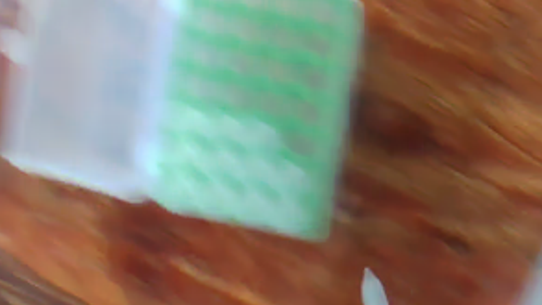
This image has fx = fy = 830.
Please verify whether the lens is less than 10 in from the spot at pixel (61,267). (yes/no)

No

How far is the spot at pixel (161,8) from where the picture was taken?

It's 51.3 cm away.

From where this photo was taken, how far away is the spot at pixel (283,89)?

Close to 47.2 cm.

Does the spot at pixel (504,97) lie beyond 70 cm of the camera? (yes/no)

No

